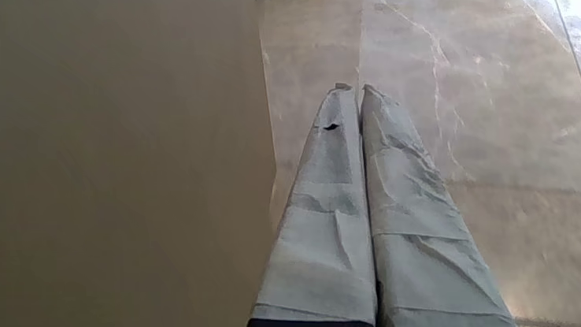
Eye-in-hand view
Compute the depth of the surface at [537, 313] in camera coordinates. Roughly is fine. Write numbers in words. Thirty inches
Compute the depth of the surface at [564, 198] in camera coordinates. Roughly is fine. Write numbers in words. Thirty-five inches
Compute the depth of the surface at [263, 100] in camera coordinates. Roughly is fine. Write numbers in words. Thirty-one inches
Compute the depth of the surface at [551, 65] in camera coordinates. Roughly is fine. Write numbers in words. Forty-three inches
